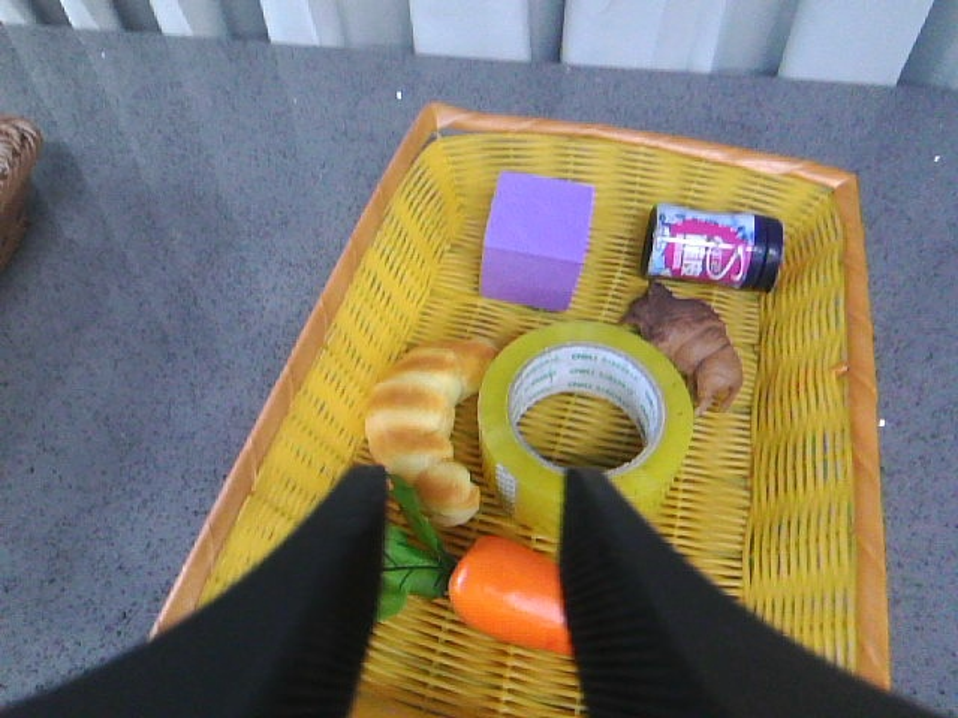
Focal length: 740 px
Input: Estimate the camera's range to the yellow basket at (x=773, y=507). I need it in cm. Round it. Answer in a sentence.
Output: Measured from the camera, the yellow basket at (x=773, y=507) is 38 centimetres away.
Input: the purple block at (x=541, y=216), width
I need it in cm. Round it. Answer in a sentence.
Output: Width-wise, the purple block at (x=541, y=216) comes in at 6 centimetres.
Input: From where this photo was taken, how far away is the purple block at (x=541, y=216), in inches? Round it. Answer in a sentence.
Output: From the lens, the purple block at (x=541, y=216) is about 17 inches away.
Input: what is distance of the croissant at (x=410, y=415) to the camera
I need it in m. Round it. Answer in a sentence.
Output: In this image, the depth of the croissant at (x=410, y=415) is roughly 0.39 metres.
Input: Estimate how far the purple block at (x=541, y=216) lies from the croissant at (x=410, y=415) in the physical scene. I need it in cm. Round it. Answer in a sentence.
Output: The purple block at (x=541, y=216) lies at a distance from the croissant at (x=410, y=415) of about 15 centimetres.
